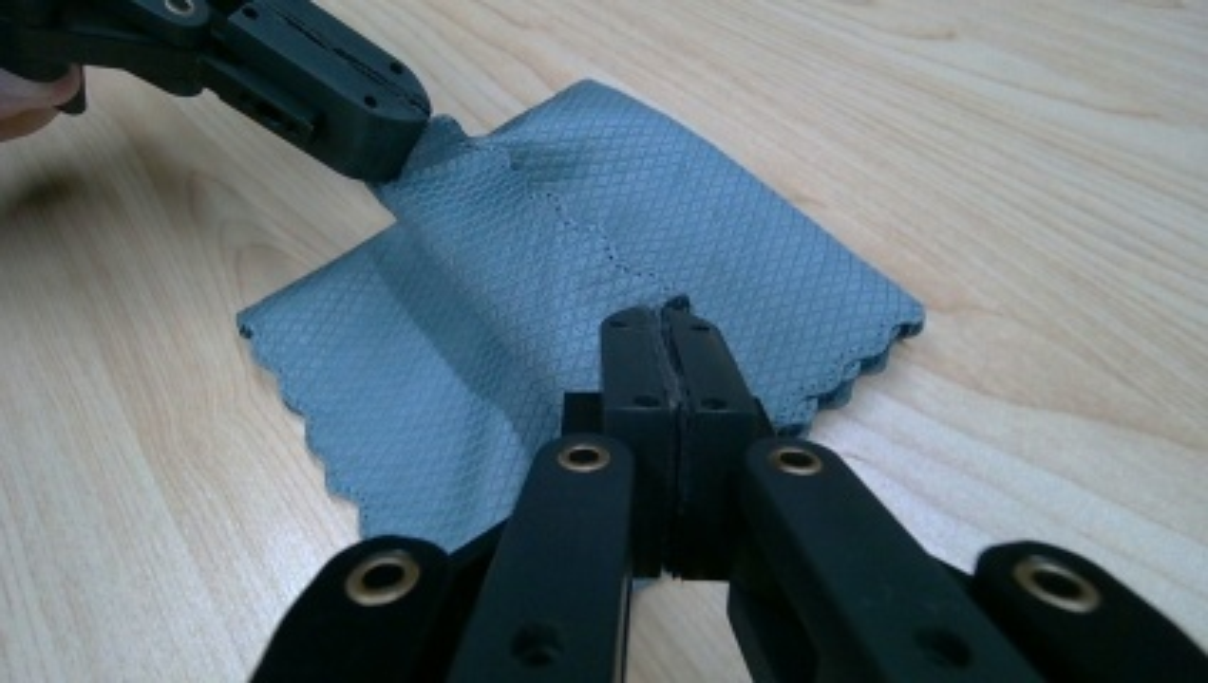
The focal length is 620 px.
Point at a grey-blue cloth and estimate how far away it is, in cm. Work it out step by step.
Pixel: (417, 354)
Opposite edges: (282, 389), (797, 212)
Size in pixels = √((797 − 282)² + (389 − 212)²) = 545 px
Real size ≈ 13.0 cm
Depth = focal length × real size / size in pixels = 620 × 13.0 / 545 = 14.8 cm
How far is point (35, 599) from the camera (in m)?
0.131
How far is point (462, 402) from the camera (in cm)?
13.9
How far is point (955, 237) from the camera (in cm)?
16.3
